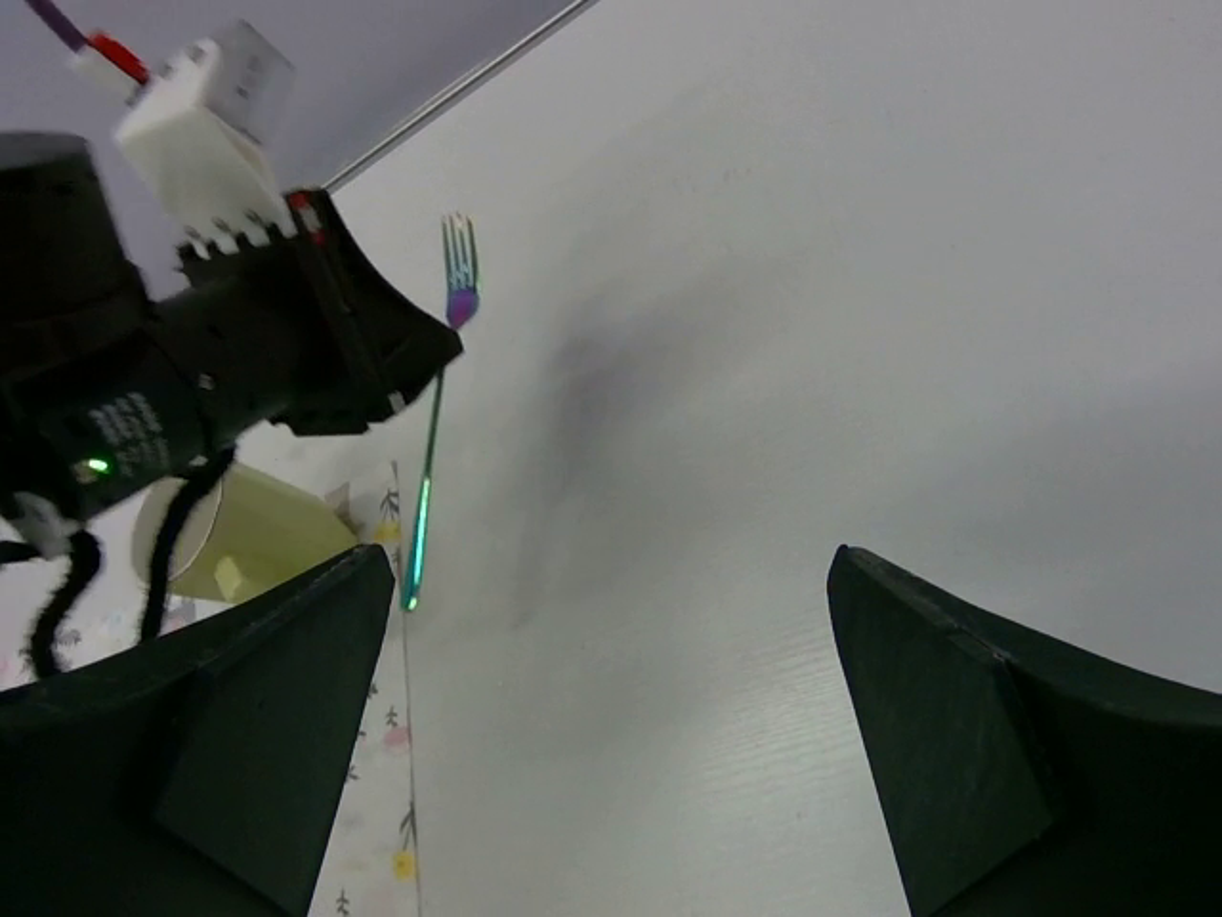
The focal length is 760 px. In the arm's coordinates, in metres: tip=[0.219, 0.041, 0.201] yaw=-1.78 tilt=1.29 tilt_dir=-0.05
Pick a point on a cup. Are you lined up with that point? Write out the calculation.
Cup: at (256, 533)
Spot straight below the gripper: (854, 670)
Error right in the picture ≈ -0.295 m
Error up in the picture ≈ 0.083 m
Picture right, in the arm's axes = (cos(yaw), sin(yaw)) = (cos(-1.78), sin(-1.78)) = (-0.208, -0.978)
Picture up, in the arm's axes = (-sin(yaw), cos(yaw)) = (0.978, -0.208)
Move = error right × picture right + error up × picture up = -0.295 × (-0.208, -0.978) + 0.083 × (0.978, -0.208) = (0.143, 0.271) m
Target = tip + move = (0.219, 0.041) + (0.143, 0.271) = (0.362, 0.312) m
Distance to move = √(0.143² + 0.271²) = 0.306 m
Lined up (within 0.02 m)? 0.306 ≥ 0.02, so no
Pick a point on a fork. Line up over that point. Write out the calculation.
Fork: at (464, 239)
Spot straight below the gripper: (854, 670)
Error right in the picture ≈ -0.167 m
Error up in the picture ≈ 0.237 m
Picture right, in the arm's axes = (cos(yaw), sin(yaw)) = (cos(-1.78), sin(-1.78)) = (-0.208, -0.978)
Picture up, in the arm's axes = (-sin(yaw), cos(yaw)) = (0.978, -0.208)
Move = error right × picture right + error up × picture up = -0.167 × (-0.208, -0.978) + 0.237 × (0.978, -0.208) = (0.267, 0.114) m
Target = tip + move = (0.219, 0.041) + (0.267, 0.114) = (0.486, 0.155) m
Distance to move = √(0.267² + 0.114²) = 0.290 m
Lined up to begin with (within 0.02 m)? 0.290 ≥ 0.02, so no
